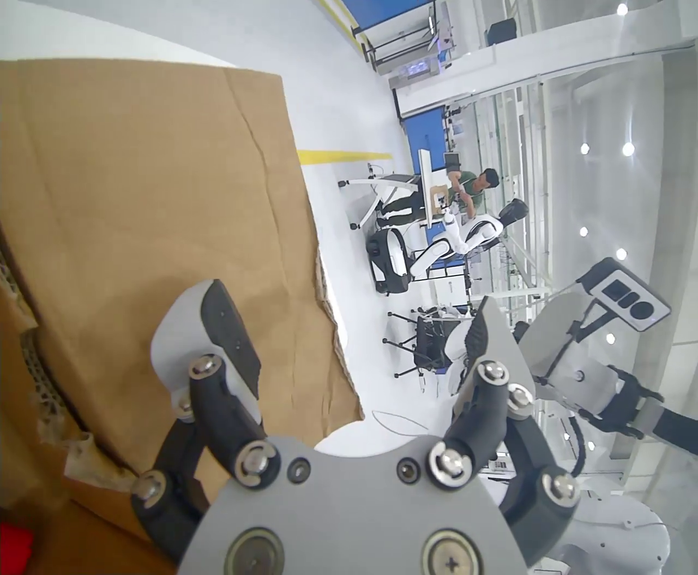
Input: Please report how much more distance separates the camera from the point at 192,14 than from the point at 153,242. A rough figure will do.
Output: 93 cm
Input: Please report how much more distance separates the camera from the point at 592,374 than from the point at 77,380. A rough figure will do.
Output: 11 cm
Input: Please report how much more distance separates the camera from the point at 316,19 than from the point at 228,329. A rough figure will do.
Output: 215 cm
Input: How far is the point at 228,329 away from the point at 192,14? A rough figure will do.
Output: 166 cm
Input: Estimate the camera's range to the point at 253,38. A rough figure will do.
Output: 141 cm
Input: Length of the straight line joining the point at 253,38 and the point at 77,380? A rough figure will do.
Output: 205 cm
